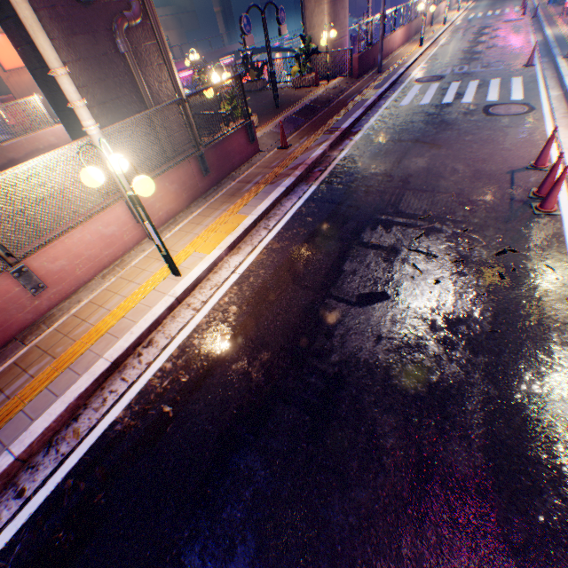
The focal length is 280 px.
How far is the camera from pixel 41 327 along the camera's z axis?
4.95 meters

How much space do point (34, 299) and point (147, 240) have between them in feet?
7.72

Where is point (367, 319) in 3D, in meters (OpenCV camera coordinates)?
(1.26, 0.53, 4.26)

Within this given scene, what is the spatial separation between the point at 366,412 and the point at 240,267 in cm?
347

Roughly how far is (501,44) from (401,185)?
18.3 m

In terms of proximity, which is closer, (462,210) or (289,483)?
(289,483)

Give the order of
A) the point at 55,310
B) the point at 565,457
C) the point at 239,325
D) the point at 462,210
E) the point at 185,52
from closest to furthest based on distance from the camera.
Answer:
the point at 565,457 < the point at 239,325 < the point at 55,310 < the point at 462,210 < the point at 185,52

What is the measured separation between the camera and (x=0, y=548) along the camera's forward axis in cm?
294

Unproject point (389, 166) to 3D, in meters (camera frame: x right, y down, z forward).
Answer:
(2.88, -3.22, 7.78)

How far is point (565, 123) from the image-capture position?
25.8 feet

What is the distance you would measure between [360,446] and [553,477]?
5.69ft

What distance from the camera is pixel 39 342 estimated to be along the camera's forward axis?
186 inches

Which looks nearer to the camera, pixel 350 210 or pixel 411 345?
pixel 411 345

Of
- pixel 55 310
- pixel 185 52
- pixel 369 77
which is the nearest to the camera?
pixel 55 310

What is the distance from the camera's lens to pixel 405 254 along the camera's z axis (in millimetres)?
5148

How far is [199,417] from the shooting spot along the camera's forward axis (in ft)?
11.8

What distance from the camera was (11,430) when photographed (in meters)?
3.65

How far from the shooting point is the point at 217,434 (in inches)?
134

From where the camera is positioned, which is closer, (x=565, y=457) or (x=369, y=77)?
(x=565, y=457)

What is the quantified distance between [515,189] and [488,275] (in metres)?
2.97

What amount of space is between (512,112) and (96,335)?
1299 centimetres

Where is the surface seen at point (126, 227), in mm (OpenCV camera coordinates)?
(-3378, -1208, 6090)

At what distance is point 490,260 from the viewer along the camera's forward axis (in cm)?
471
